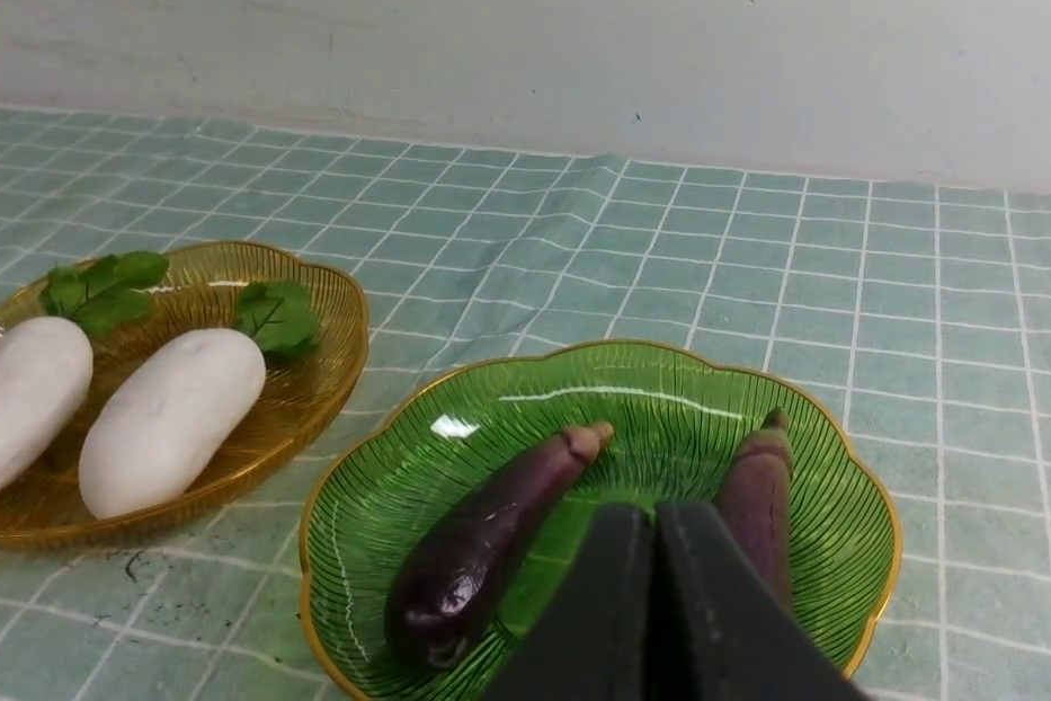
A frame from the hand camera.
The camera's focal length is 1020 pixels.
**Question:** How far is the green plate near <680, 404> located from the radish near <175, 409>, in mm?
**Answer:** It's about 246 mm.

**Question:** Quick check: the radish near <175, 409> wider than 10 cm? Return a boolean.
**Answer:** False

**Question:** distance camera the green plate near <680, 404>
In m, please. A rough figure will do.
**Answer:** Looks like 0.52 m.

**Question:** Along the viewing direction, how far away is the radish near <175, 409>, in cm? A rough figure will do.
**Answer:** Depth: 49 cm.

